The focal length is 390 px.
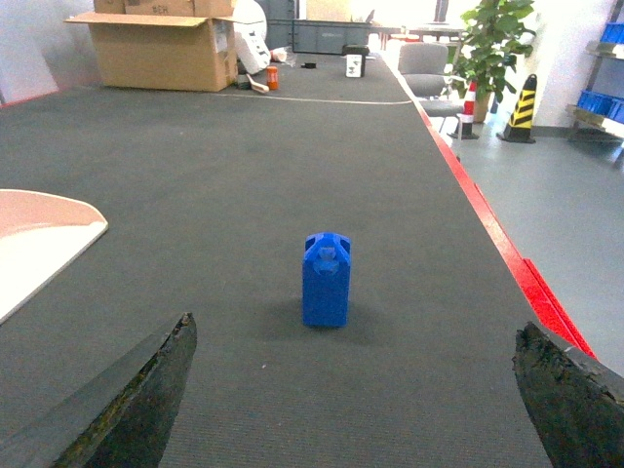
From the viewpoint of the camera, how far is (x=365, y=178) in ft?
2.54

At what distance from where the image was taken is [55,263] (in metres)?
0.47

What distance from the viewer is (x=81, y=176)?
73.5cm

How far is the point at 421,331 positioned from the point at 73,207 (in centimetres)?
50.0

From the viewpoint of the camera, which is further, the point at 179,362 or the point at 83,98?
the point at 83,98

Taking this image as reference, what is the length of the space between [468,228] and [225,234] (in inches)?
14.52

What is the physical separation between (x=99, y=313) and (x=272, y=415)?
8.88 inches

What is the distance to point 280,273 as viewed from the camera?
1.561ft

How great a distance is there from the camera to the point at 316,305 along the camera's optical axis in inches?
15.05

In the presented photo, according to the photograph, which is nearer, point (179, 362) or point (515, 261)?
point (179, 362)

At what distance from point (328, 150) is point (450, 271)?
0.52 meters

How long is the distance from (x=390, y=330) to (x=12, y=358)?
0.36 m

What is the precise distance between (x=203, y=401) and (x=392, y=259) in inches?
11.58

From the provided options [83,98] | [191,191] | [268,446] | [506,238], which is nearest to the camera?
[268,446]

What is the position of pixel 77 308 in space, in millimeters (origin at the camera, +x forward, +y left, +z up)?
(410, 260, -72)

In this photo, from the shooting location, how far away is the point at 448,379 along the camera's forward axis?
34.4cm

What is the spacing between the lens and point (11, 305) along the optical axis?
40.2 centimetres

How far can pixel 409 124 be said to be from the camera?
3.725 feet

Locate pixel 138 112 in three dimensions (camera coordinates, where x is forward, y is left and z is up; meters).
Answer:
(1.165, 0.550, 0.390)

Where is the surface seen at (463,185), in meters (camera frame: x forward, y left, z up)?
(0.758, -0.280, 0.109)

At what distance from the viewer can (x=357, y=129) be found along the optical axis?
1.07 metres

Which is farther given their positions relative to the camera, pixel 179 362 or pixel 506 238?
pixel 506 238

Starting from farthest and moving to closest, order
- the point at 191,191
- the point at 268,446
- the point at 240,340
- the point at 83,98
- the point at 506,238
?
the point at 83,98 → the point at 191,191 → the point at 506,238 → the point at 240,340 → the point at 268,446
